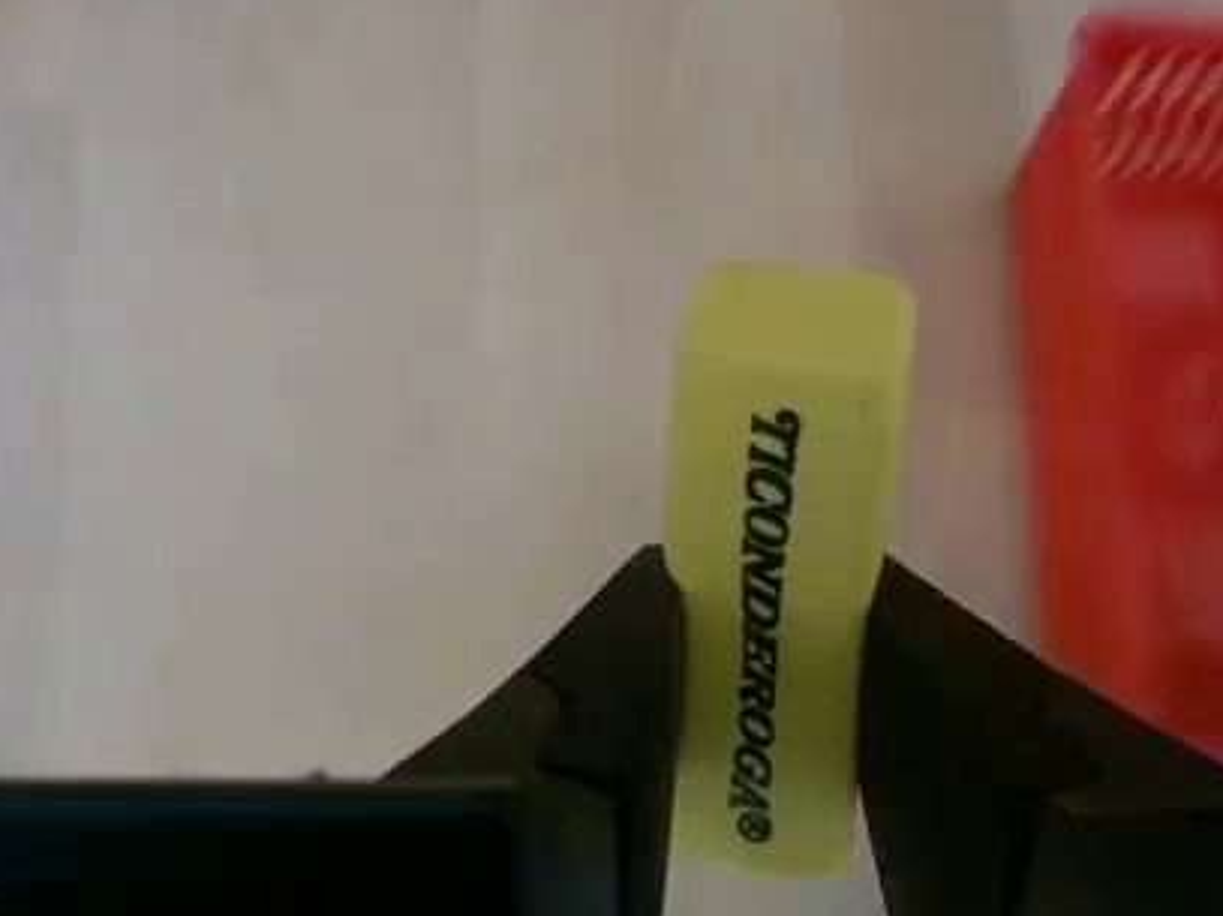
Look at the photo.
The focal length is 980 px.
* **estimated width of the little yellow eraser seen at (782, 560):** 19 mm
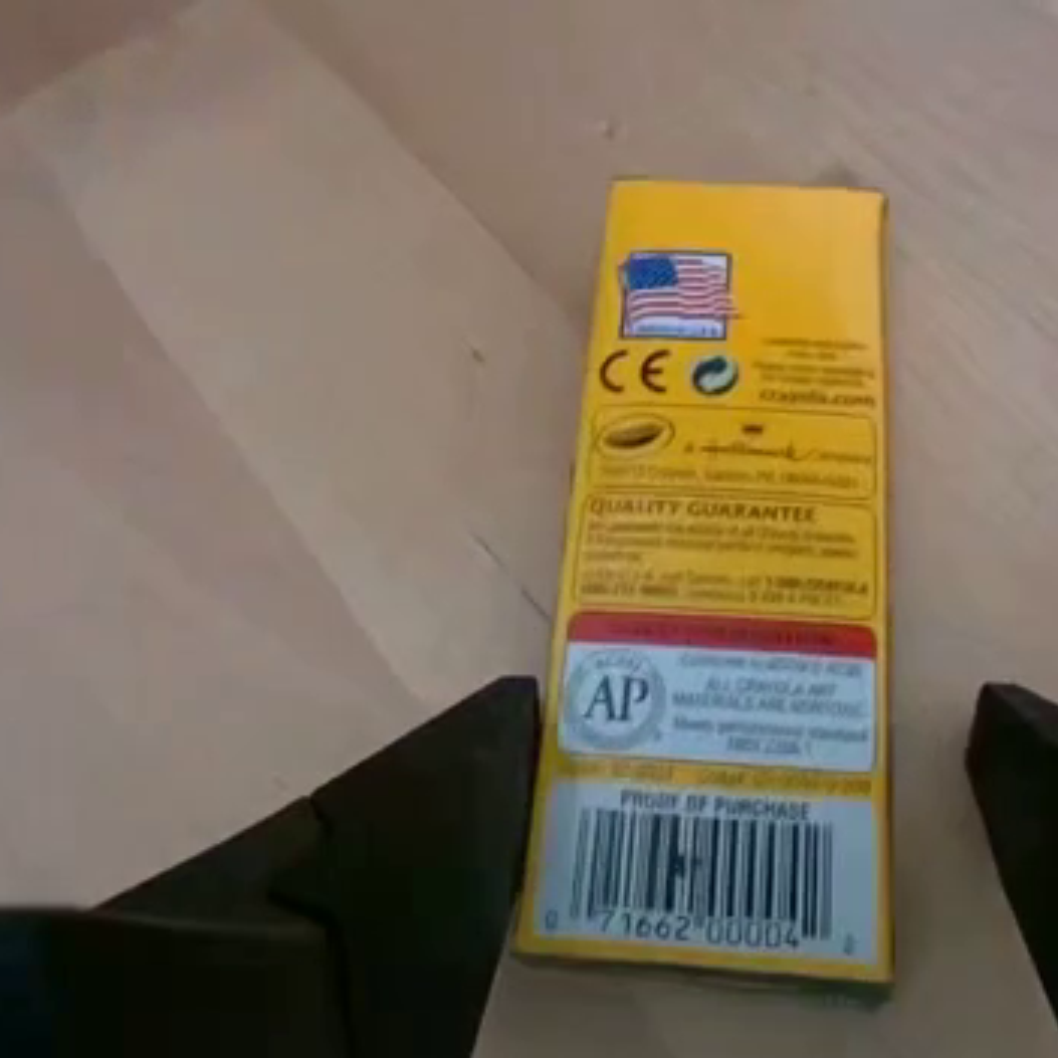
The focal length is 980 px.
* **estimated width of the flat yellow packet seen at (727, 544):** 38 mm
